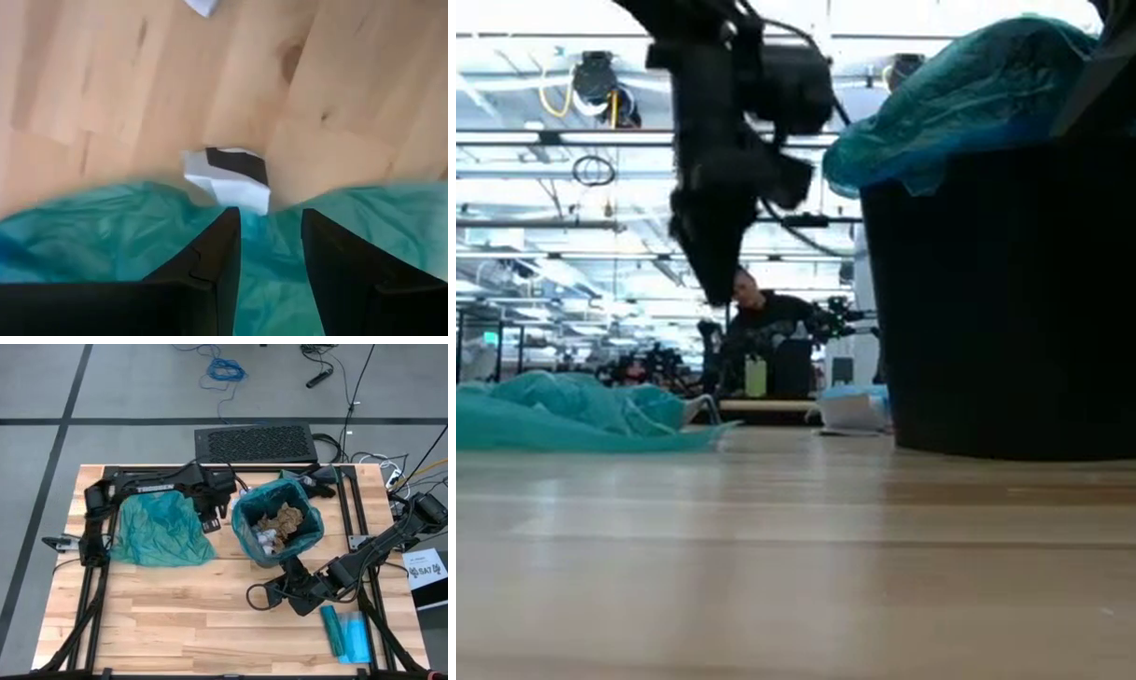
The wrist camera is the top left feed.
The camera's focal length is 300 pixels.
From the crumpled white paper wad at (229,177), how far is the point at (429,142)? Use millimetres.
136

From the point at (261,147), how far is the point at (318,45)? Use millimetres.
74

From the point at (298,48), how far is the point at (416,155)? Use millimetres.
107

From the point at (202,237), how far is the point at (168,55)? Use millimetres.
150

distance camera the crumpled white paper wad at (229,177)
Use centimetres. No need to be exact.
18

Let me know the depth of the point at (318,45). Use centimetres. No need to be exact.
18

